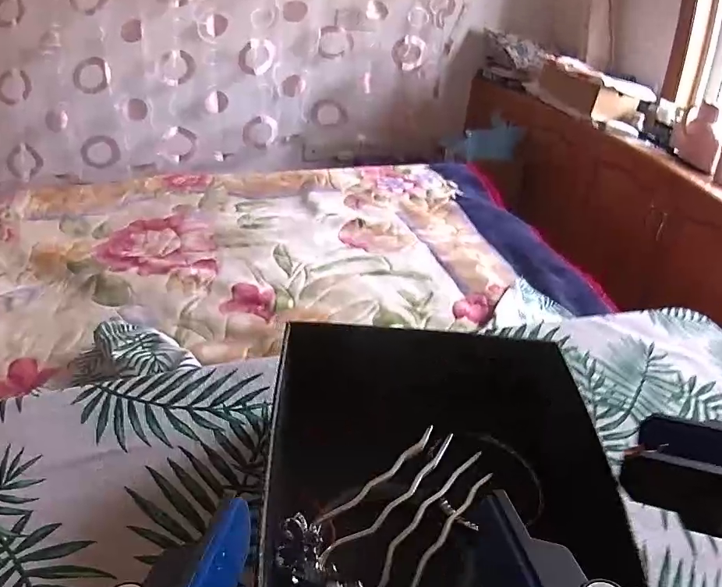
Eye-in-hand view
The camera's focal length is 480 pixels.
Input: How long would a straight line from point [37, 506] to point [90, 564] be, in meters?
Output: 0.044 m
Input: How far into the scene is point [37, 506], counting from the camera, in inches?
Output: 6.7 in
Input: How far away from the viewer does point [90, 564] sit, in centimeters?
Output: 15.4 cm
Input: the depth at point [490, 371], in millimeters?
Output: 215 mm
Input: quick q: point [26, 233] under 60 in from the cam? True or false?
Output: true
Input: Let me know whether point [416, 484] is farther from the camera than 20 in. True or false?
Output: false
